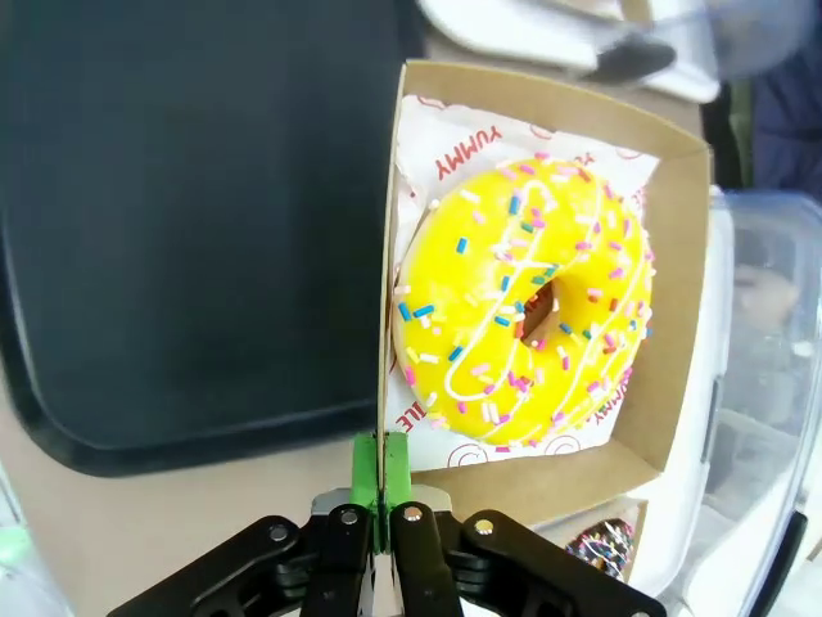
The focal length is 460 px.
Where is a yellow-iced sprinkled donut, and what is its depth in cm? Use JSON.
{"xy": [534, 224], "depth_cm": 11.5}
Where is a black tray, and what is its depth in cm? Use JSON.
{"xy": [195, 144], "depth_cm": 21.8}
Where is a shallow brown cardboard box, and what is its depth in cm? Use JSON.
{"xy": [537, 489], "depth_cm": 16.9}
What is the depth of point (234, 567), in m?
0.085
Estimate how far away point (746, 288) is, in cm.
35.4
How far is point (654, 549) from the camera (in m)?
0.435
